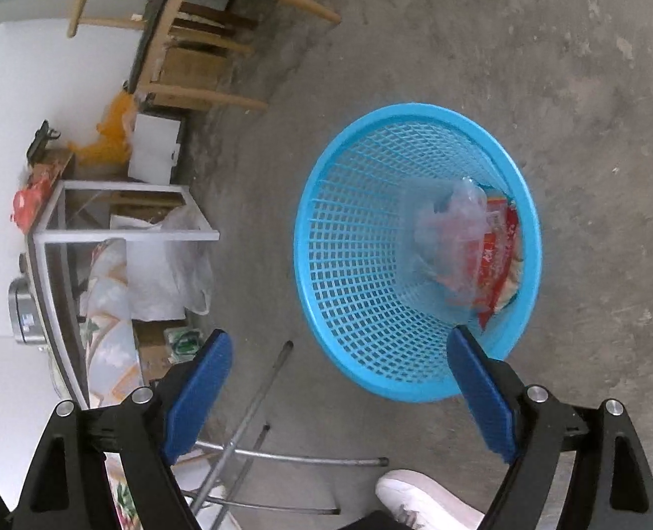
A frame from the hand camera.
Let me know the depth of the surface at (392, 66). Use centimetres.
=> approx. 45.7cm
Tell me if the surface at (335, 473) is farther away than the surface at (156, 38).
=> yes
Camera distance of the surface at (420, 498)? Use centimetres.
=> approx. 40.2cm
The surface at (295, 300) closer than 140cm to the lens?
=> yes
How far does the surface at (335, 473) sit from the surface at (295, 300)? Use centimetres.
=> approx. 45.8cm
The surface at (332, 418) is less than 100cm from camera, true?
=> yes
